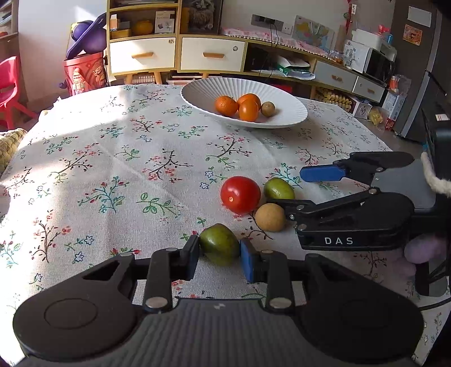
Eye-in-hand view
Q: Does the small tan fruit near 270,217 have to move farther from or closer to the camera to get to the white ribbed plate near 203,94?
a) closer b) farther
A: b)
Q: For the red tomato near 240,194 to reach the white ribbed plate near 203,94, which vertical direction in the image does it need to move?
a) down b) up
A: b)
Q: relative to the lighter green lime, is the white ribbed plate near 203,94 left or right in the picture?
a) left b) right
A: a)
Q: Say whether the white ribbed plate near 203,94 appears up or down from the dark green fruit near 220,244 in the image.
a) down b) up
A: b)
